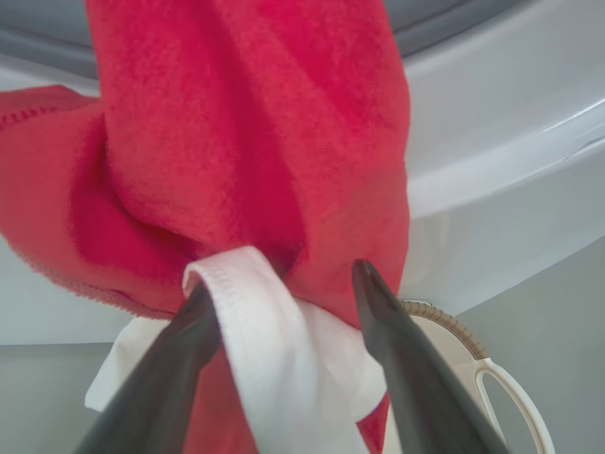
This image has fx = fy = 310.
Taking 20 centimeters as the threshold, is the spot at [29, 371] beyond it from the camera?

Yes

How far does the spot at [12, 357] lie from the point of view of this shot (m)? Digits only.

0.297

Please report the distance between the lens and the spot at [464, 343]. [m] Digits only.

0.262

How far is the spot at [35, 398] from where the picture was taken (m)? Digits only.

0.284

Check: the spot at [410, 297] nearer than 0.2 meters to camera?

No

